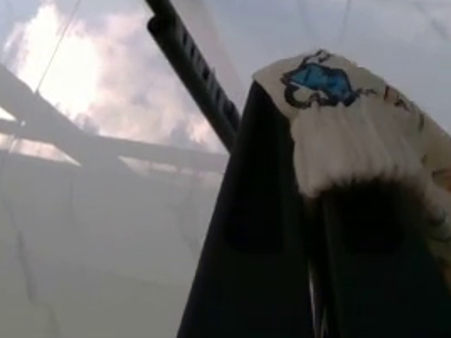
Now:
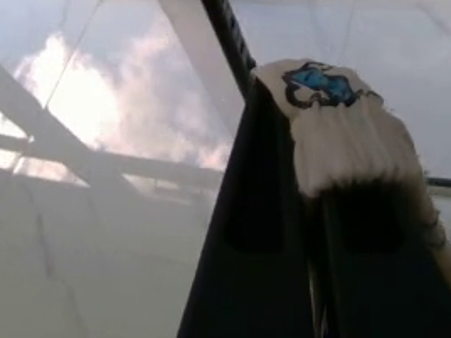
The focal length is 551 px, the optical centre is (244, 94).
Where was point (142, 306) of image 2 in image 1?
[125, 331]
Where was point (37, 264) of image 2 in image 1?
[19, 283]
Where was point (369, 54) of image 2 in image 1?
[365, 63]
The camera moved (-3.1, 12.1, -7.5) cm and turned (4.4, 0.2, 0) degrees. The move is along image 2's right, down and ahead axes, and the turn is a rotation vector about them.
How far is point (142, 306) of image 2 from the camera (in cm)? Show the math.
In image 1: (125, 331)
Lens distortion: small
Without the rotation = (125, 331) rotated by (-4.4, -0.2, 0) degrees = (119, 383)
Parallax in y = 383 - 306 = 77 px
Pixels from centre = 383 - 94 = 289 px
Depth = (focal length * move down - pixels from centre * move ahead) / parallax = (551 * 12.1 - 289 * (-7.5)) / 77 = (6667.1 - (-2167.5)) / 77 = 8834.6 / 77 = 114.7 cm
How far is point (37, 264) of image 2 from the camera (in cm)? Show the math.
In image 1: (19, 283)
Lens distortion: small
Without the rotation = (19, 283) rotated by (-4.4, -0.2, 0) degrees = (10, 332)
Parallax in y = 332 - 264 = 68 px
Pixels from centre = 332 - 94 = 238 px
Depth = (focal length * move down - pixels from centre * move ahead) / parallax = (551 * 12.1 - 238 * (-7.5)) / 68 = (6667.1 - (-1785)) / 68 = 8452.1 / 68 = 124.3 cm
